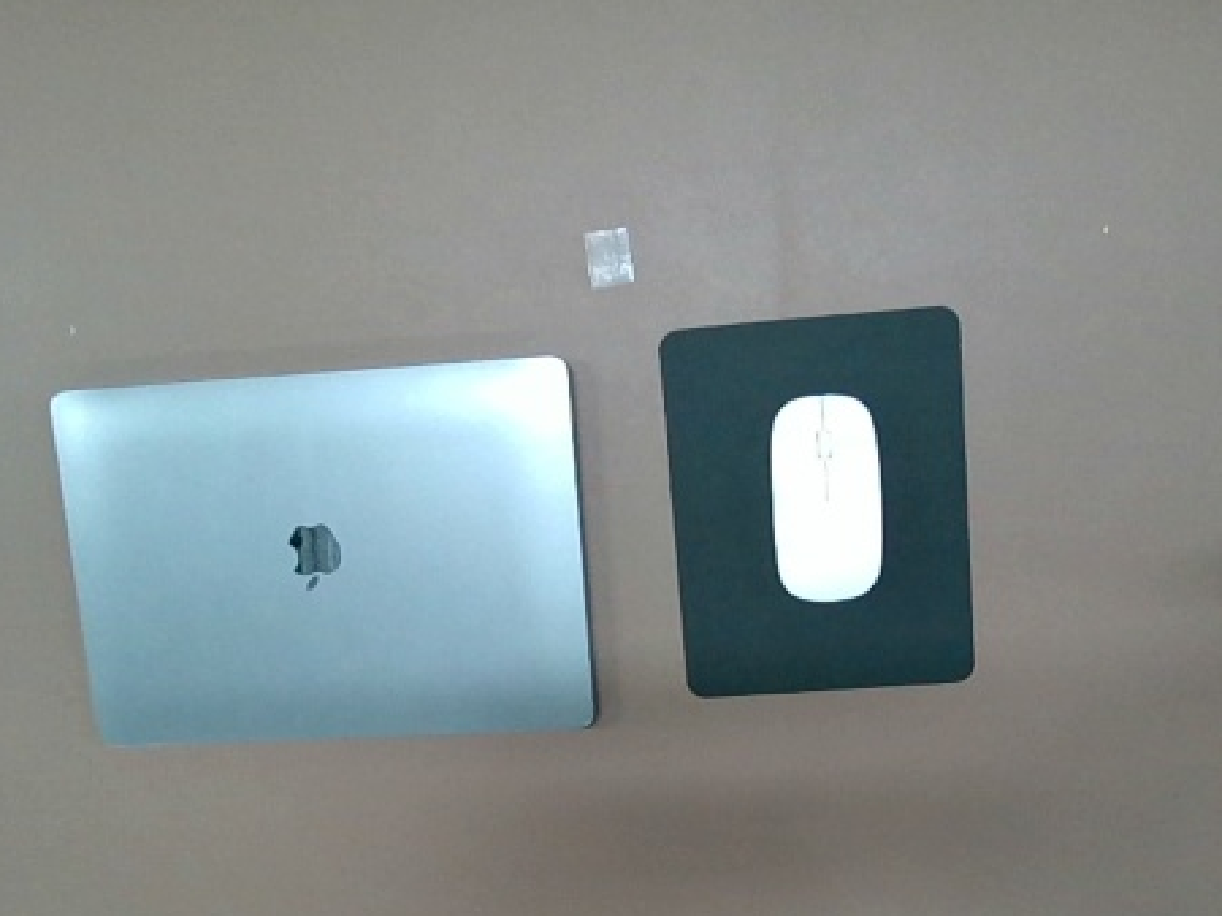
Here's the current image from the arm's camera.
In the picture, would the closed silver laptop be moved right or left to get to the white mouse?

Right

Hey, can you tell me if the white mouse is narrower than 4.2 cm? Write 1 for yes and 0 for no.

0

